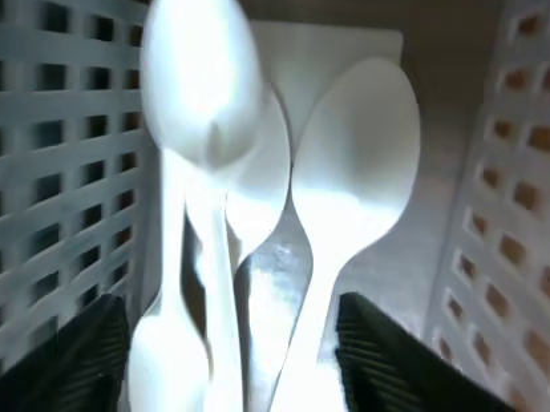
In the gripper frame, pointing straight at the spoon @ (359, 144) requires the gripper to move up.
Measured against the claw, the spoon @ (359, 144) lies right.
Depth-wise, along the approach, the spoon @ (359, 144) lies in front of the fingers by 0.055m.
